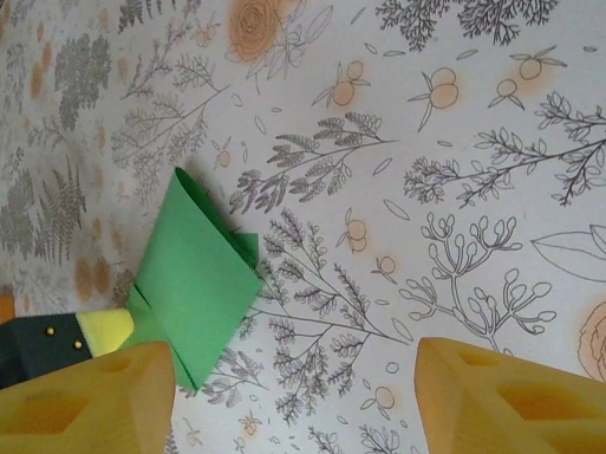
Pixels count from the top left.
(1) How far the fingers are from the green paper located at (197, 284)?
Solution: 18.4 cm
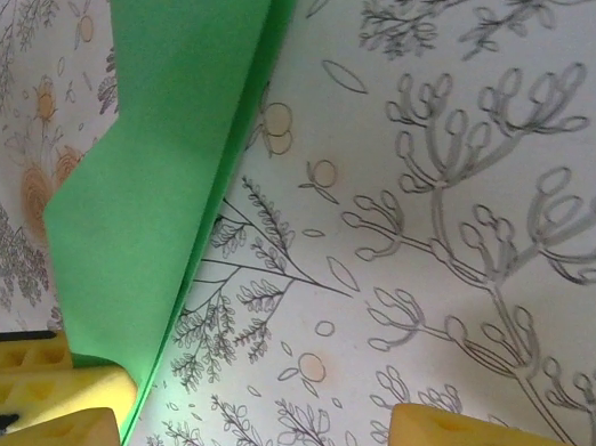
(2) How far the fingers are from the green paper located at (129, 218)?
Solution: 7.3 cm
